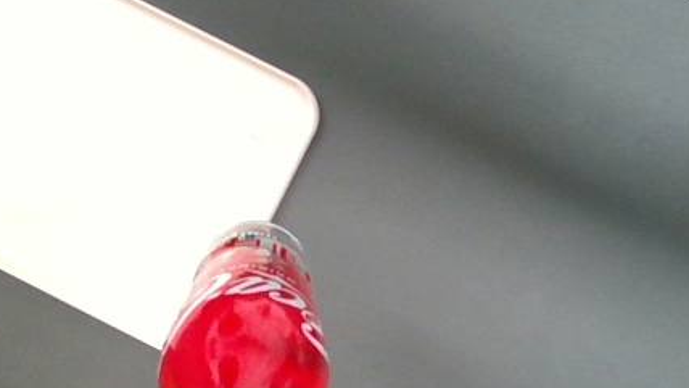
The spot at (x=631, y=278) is 0.0 cm above the work surface.
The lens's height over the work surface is 54.8 cm.
